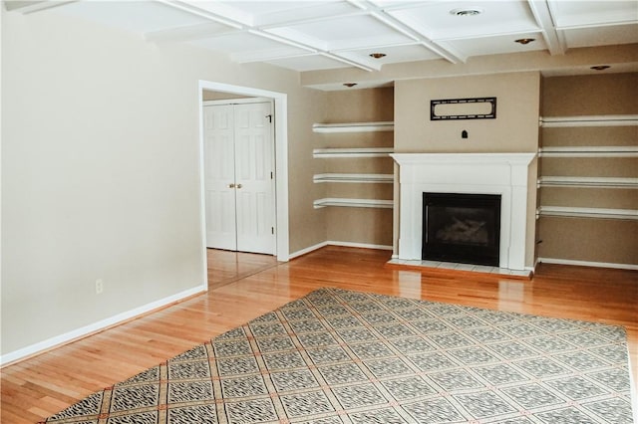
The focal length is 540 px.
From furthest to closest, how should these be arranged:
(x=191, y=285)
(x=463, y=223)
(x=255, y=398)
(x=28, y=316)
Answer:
(x=463, y=223)
(x=191, y=285)
(x=28, y=316)
(x=255, y=398)

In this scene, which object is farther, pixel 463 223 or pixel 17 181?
pixel 463 223

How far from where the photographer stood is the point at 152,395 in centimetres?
304

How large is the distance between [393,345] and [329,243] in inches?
156

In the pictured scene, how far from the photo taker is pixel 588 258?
620 centimetres

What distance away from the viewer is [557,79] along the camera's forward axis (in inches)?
241

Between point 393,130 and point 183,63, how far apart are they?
3.10 meters

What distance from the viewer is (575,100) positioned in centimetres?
605

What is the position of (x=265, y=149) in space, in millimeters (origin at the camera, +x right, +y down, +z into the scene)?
(-683, -798, 6855)

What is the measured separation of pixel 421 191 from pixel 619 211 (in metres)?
2.14

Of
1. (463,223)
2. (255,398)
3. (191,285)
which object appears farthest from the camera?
(463,223)

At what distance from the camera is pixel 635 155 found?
18.5 feet

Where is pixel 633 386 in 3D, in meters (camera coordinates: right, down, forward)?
(1.83, 1.02, 3.12)

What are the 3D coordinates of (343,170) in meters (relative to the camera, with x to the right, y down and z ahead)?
(0.34, -0.58, 7.45)

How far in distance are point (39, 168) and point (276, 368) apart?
2.10m

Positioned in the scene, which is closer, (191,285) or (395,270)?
(191,285)

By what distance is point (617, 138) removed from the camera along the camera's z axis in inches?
233

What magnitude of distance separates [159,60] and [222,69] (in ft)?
2.83

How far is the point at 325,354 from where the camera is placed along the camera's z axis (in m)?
3.63

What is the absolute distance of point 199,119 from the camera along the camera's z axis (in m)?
5.09

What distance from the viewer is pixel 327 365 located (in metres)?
3.45

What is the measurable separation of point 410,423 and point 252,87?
4056 millimetres

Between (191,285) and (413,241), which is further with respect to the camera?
(413,241)
